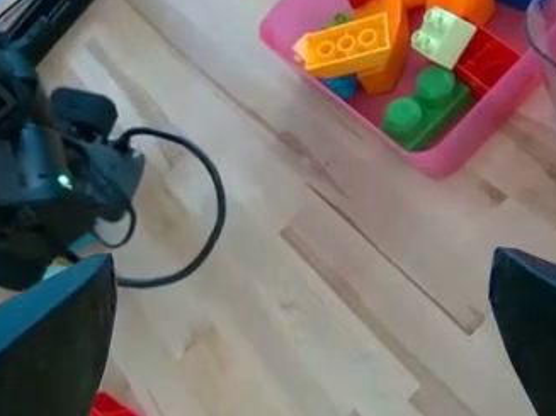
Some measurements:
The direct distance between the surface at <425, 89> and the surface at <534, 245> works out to 127 millimeters.
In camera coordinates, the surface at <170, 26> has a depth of 583 millimeters.
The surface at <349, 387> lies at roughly 383 millimeters from the camera.
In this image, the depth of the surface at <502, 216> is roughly 375 millimeters.
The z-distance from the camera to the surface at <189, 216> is 490 millimeters.
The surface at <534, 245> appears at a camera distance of 361 millimeters.
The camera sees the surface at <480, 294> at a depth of 366 millimeters.
